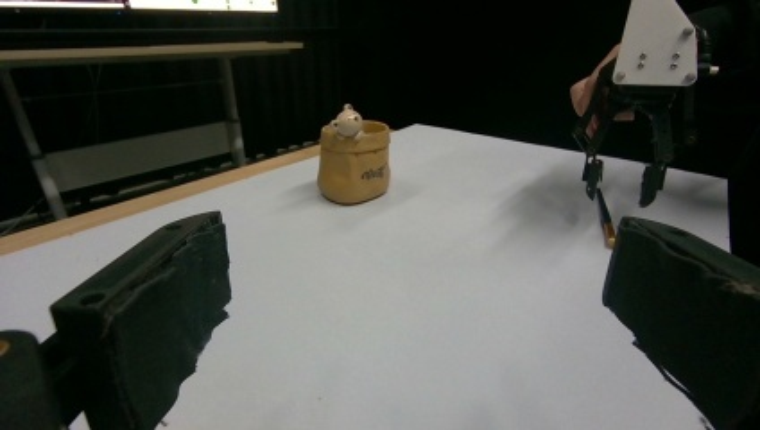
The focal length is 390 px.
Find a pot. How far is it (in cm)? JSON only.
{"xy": [355, 163], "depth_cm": 42.1}
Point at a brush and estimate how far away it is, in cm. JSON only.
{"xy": [604, 219], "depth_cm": 40.2}
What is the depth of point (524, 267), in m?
0.33
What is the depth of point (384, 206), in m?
0.44
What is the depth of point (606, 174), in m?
0.53
